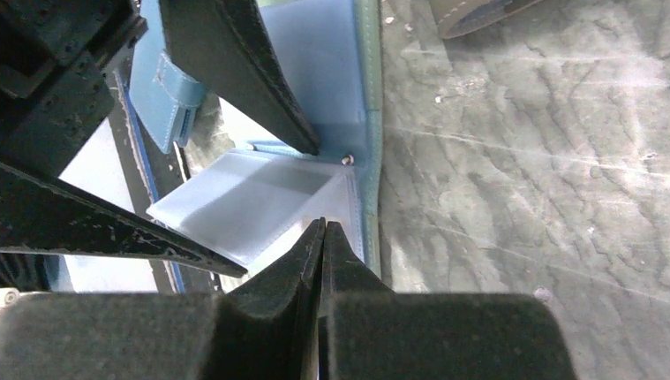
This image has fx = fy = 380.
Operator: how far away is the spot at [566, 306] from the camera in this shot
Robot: 12.3 centimetres
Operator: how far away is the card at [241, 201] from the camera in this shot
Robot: 16.1 centimetres
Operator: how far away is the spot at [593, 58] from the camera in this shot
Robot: 10.3 centimetres
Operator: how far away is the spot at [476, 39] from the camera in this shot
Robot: 12.3 centimetres
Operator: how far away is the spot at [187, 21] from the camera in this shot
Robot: 13.0 centimetres
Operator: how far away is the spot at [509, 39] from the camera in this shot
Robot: 11.6 centimetres
